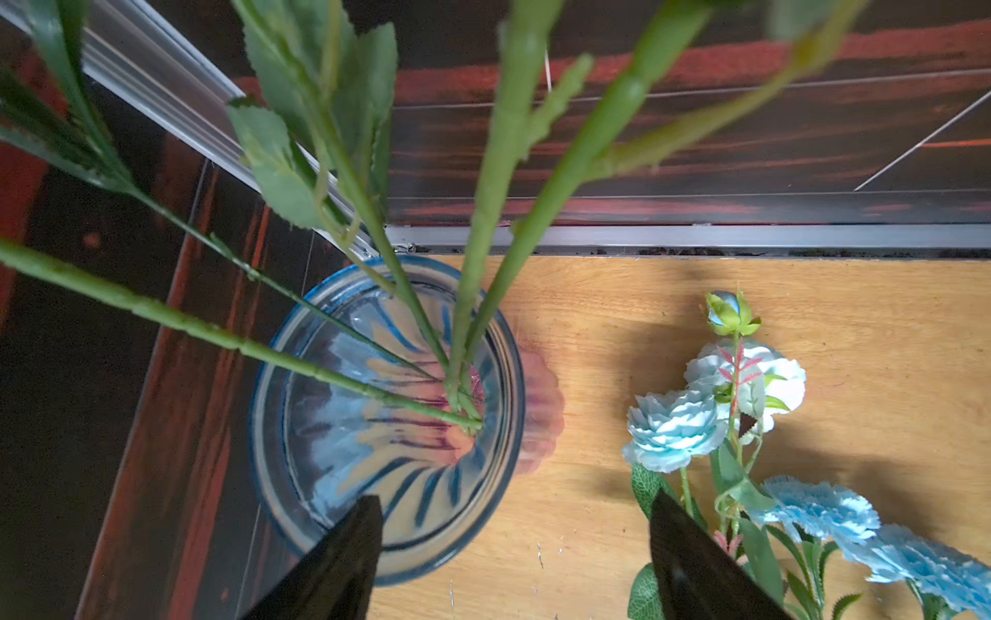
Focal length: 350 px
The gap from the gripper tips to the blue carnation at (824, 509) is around 25.6 cm.
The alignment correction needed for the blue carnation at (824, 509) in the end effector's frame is 20.8 cm to the right and 12.2 cm down.
